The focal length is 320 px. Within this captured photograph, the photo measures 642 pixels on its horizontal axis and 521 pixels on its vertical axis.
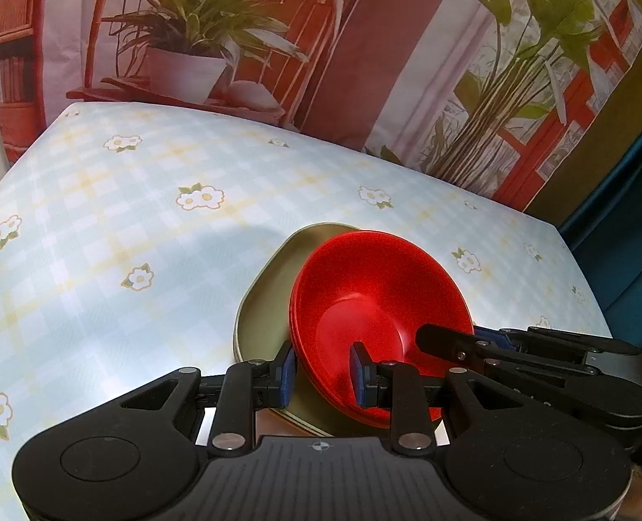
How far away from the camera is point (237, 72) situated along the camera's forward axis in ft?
1.456

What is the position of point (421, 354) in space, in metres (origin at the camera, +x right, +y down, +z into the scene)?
(0.065, 0.061, 0.192)

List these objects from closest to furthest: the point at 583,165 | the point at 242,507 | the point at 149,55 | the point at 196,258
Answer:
the point at 242,507, the point at 196,258, the point at 149,55, the point at 583,165

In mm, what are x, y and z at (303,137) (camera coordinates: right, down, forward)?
(-24, -172, 418)

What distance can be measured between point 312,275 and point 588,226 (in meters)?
0.846

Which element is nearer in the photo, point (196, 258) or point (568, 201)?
point (196, 258)

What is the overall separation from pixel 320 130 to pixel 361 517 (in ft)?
1.849

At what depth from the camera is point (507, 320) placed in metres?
0.311

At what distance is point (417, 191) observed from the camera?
0.423 meters

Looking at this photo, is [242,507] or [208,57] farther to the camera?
[208,57]

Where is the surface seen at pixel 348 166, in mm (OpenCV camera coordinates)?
(36, -122, 397)

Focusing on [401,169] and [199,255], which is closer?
[199,255]

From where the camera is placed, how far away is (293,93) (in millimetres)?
477

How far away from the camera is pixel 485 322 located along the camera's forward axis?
298 mm

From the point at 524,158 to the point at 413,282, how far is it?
1.639ft

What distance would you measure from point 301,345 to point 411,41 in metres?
0.479

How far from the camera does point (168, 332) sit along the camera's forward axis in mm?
189

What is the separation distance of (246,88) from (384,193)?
0.301m

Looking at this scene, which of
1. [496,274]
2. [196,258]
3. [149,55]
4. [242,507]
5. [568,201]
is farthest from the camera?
[568,201]

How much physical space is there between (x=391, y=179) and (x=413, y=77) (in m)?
0.196

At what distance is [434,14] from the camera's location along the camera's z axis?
1.138 feet

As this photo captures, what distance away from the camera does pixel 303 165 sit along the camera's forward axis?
364 mm

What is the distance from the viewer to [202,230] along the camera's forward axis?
253 millimetres
